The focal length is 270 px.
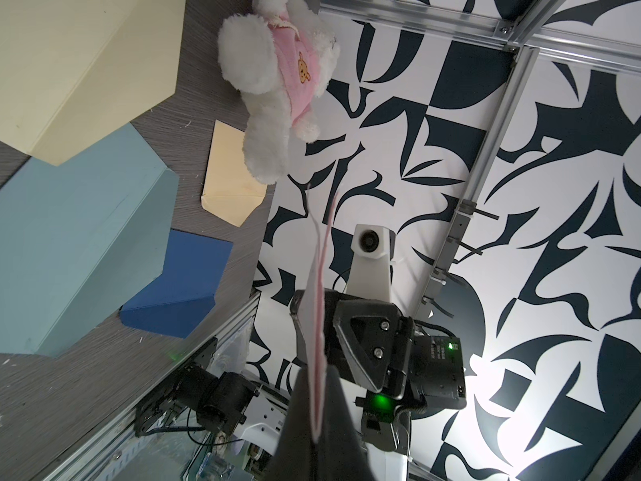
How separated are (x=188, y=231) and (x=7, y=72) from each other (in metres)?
0.255

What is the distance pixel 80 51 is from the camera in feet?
0.658

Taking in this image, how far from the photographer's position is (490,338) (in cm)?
68.9

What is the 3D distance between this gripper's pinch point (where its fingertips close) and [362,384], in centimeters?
13.3

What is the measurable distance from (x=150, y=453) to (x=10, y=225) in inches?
20.32

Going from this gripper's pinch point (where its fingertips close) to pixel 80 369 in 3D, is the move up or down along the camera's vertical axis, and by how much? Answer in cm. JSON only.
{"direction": "down", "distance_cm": 9.4}

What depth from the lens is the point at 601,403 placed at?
654mm

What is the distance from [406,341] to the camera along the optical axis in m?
0.236

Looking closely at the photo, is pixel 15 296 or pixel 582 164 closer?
pixel 15 296

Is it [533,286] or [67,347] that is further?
[533,286]

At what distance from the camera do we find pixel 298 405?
75 millimetres

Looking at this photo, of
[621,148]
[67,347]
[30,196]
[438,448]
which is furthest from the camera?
[438,448]

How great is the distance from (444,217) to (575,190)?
0.259 m

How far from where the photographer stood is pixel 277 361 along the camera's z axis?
2.810ft

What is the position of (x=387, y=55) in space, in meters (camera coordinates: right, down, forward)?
(0.157, -0.407, 0.624)

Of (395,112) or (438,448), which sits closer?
(395,112)

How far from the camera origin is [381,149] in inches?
26.18

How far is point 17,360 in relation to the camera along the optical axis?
0.791 ft

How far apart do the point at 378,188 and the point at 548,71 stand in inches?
15.96

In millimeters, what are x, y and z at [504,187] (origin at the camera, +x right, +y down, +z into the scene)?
(416, -114, 621)

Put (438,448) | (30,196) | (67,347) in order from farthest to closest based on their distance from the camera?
(438,448) → (67,347) → (30,196)

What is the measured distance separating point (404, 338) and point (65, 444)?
42.7 cm

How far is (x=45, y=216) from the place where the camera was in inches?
8.66

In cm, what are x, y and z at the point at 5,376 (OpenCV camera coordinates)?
(-28.5, 11.5, 23.7)

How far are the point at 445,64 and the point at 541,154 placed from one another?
28.0 cm

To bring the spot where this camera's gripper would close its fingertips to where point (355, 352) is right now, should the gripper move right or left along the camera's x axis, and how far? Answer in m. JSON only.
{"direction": "right", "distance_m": 0.028}

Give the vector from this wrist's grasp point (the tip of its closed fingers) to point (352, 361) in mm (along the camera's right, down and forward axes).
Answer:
(26, 34, 101)
